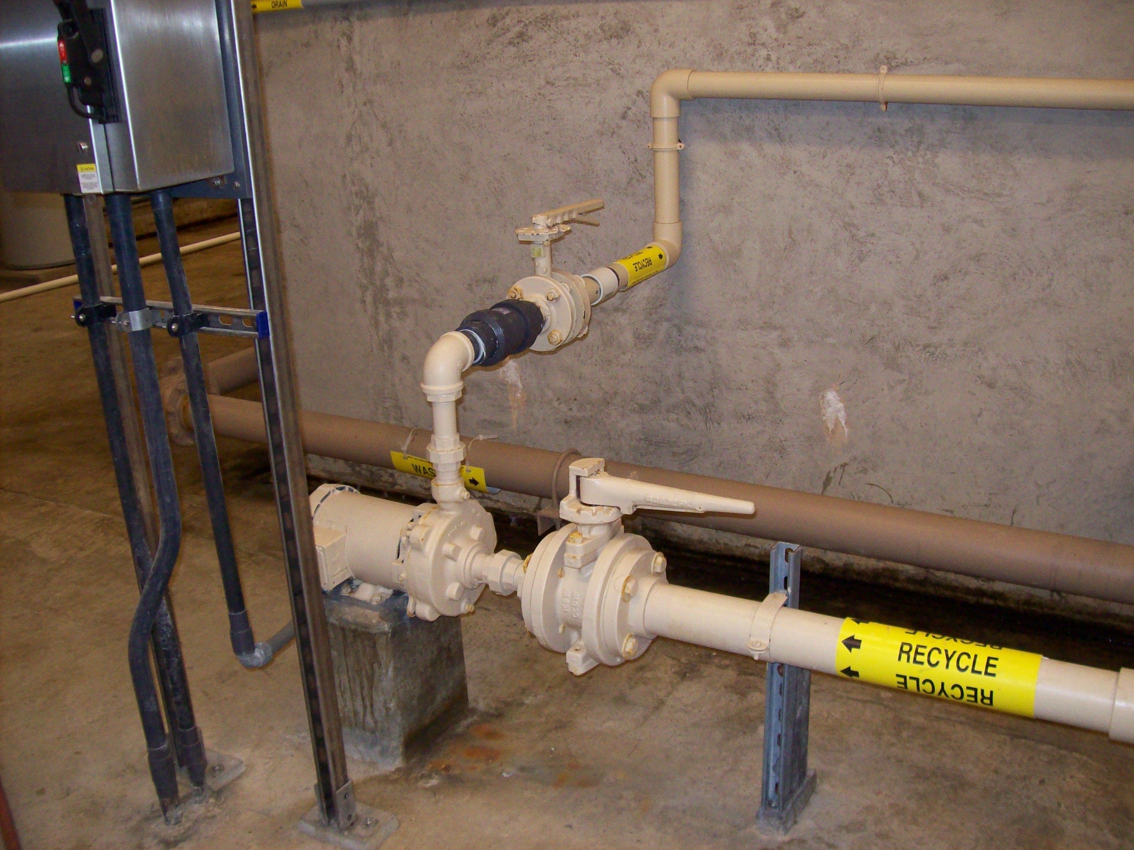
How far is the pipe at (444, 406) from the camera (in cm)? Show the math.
Endpoints: (449, 331), (443, 506)
Actual size ≈ 30.8 cm
Size in pixels = √((449 - 443)² + (506 - 331)²) = 175 px
Focal length ≈ 1180 px
Distance from the camera = focal length · actual size / size in pixels = 1180 · 30.8 / 175 = 207.7 cm
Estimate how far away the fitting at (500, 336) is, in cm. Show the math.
Endpoints: (472, 345), (541, 310)
Actual size ≈ 14.2 cm
Size in pixels = √((541 - 472)² + (345 - 310)²) = 77 px
Distance from the camera = focal length · actual size / size in pixels = 1180 · 14.2 / 77 = 217.6 cm
